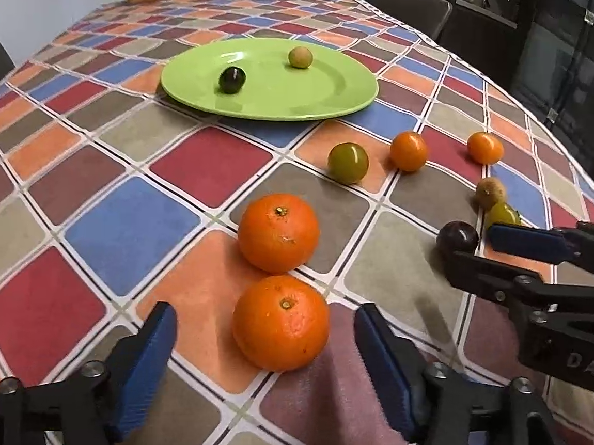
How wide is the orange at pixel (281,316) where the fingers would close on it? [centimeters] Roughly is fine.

It's about 4 centimeters across.

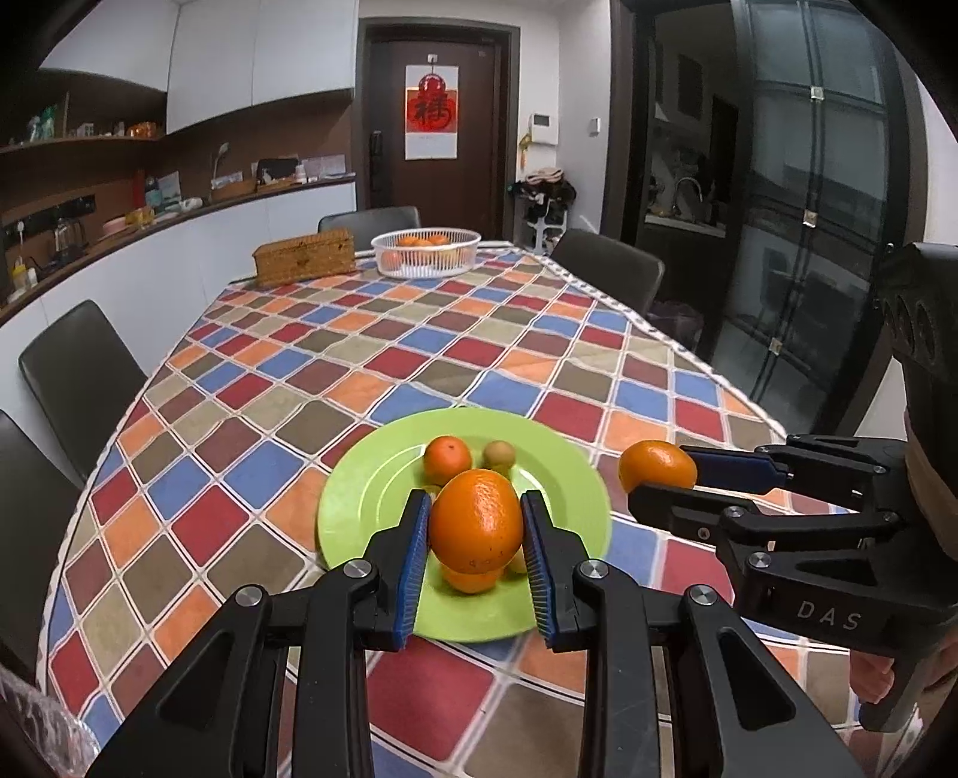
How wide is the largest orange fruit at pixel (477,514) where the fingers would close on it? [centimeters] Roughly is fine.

It's about 3 centimeters across.

